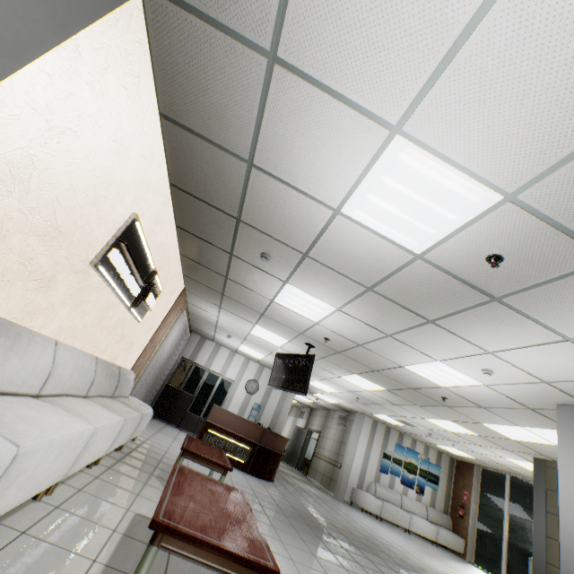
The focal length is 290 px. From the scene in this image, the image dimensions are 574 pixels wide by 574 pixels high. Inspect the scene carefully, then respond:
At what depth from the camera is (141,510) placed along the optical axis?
295 cm

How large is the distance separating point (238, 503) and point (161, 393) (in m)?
8.84

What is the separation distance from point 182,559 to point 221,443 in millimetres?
5652

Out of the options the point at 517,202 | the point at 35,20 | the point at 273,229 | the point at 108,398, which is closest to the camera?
the point at 35,20

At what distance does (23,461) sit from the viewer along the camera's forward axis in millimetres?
1620

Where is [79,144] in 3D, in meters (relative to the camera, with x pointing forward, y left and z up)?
(2.11, 1.52, 1.04)

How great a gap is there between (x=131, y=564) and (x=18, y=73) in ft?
10.5

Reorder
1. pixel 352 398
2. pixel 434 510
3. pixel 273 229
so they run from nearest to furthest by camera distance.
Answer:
pixel 273 229
pixel 352 398
pixel 434 510

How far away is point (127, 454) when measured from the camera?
15.1 ft

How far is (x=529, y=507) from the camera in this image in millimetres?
9742

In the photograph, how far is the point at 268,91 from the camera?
7.24 ft

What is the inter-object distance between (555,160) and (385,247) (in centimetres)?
150

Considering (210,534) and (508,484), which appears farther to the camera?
(508,484)

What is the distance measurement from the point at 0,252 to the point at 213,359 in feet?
33.6

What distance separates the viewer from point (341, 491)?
11.1 m

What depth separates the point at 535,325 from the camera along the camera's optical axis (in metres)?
3.24

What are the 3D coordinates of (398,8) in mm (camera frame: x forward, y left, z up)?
(1540, -599, 1494)

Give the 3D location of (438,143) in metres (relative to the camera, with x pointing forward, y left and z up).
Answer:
(2.03, -1.07, 1.02)

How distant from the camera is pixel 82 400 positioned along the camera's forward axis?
3234mm

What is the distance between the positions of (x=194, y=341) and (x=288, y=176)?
10168 mm

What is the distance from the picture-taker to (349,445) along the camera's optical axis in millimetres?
11938

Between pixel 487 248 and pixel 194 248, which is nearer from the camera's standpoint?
pixel 487 248

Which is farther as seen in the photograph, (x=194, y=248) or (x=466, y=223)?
(x=194, y=248)
